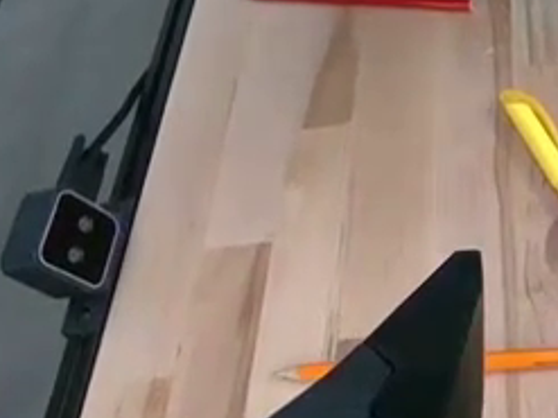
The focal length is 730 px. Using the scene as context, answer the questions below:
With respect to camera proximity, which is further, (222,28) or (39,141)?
(39,141)

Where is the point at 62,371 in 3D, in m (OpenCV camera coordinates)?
(-0.108, 0.084, 0.431)

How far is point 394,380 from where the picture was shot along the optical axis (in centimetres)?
6.7

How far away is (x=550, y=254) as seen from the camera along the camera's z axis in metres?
0.323

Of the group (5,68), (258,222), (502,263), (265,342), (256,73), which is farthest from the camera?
(5,68)

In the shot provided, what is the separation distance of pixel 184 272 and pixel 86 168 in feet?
0.289

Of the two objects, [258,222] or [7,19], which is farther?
[7,19]

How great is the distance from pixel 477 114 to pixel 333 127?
0.279 feet

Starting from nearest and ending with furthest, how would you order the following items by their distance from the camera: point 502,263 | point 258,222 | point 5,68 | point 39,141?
point 502,263 < point 258,222 < point 39,141 < point 5,68

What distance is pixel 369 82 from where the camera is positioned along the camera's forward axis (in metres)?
0.422

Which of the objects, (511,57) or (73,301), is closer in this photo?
(511,57)

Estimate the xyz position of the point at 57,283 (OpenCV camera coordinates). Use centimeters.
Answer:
(-10.8, 3.7, 41.7)

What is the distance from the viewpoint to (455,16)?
41.4 cm

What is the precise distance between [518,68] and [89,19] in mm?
1918

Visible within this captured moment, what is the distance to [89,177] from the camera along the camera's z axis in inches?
17.91

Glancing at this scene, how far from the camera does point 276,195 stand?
0.417 meters

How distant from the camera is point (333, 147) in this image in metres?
0.413

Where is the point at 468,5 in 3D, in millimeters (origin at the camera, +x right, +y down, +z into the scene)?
(109, -119, 411)

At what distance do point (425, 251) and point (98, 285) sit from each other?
0.180 metres

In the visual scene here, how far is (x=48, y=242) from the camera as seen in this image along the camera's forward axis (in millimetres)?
407

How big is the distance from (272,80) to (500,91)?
0.147 meters

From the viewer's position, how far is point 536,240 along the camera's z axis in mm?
329
